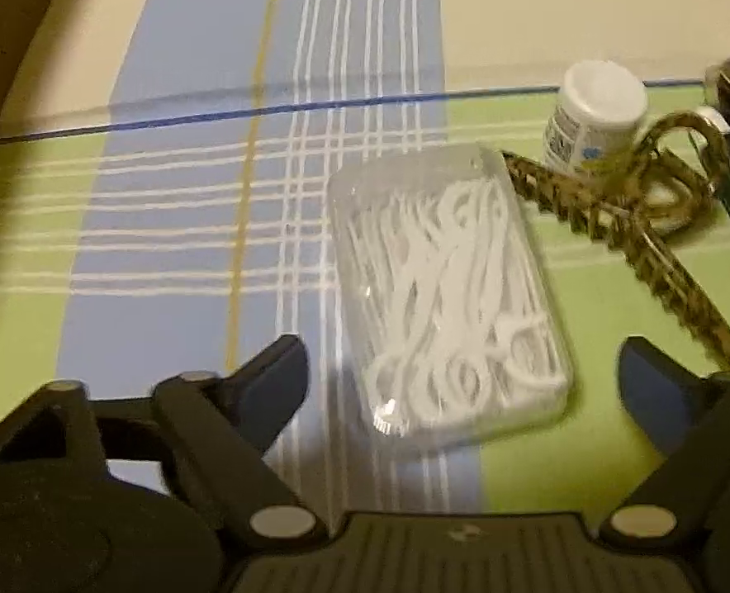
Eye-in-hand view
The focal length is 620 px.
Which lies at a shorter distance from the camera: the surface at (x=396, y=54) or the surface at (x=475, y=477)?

The surface at (x=475, y=477) is the nearer one.

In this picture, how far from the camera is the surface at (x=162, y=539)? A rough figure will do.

Roughly 6 centimeters.

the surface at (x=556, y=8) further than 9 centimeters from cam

yes

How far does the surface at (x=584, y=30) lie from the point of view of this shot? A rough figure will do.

23 centimeters from the camera.

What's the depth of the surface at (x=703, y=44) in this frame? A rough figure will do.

Depth: 22 centimeters.

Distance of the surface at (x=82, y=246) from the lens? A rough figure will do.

About 22 centimeters.

